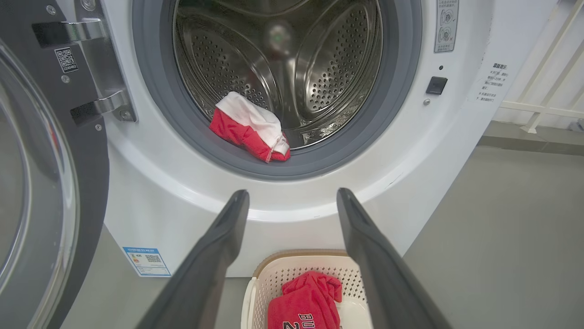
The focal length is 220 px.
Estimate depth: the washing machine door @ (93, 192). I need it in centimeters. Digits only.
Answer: 23.6
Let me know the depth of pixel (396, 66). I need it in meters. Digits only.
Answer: 0.267
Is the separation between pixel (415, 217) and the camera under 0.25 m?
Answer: no
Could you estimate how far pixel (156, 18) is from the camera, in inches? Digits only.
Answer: 8.8
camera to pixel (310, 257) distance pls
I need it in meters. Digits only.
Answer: 0.438
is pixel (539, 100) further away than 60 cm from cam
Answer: yes
